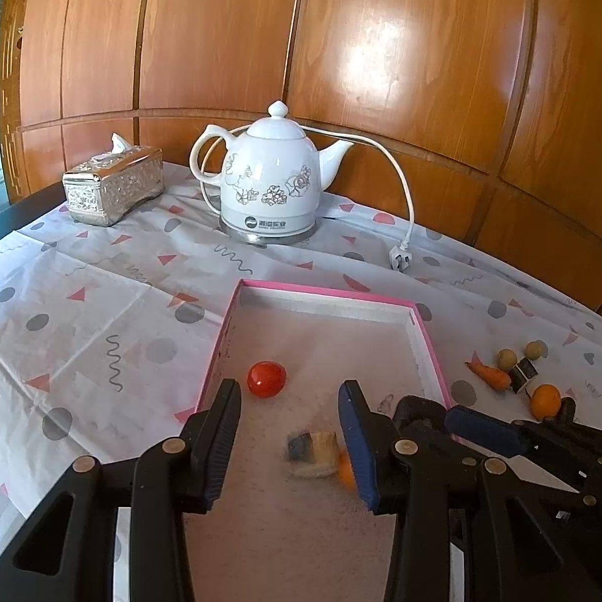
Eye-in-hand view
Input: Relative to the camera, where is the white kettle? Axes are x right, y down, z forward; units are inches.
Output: (-0.6, -6.5, 14.3)
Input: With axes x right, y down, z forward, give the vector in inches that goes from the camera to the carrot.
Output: (8.5, 3.0, 10.2)
